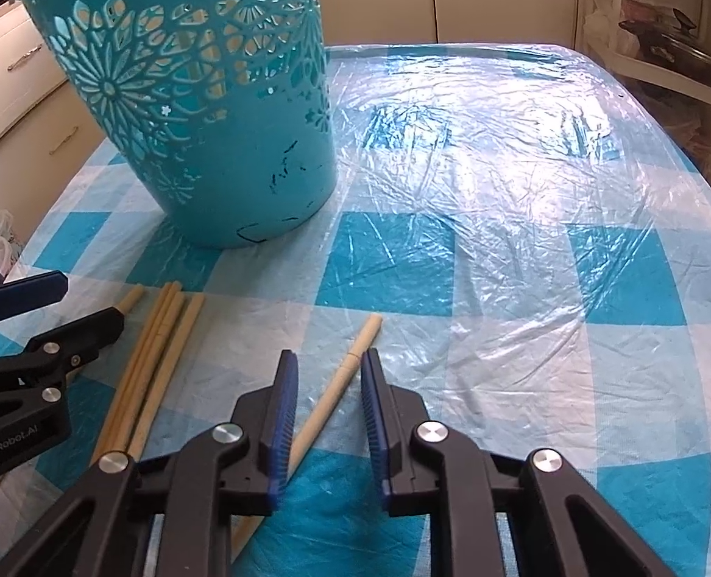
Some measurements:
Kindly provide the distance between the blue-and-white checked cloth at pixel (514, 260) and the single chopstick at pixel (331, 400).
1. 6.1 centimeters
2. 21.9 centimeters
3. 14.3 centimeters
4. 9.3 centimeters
4
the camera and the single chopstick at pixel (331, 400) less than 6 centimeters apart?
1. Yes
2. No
2
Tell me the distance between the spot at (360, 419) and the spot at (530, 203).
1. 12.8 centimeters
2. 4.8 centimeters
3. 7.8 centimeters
1
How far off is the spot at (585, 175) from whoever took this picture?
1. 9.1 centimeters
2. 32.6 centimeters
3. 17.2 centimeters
3
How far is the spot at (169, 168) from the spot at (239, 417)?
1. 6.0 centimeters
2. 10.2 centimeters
2
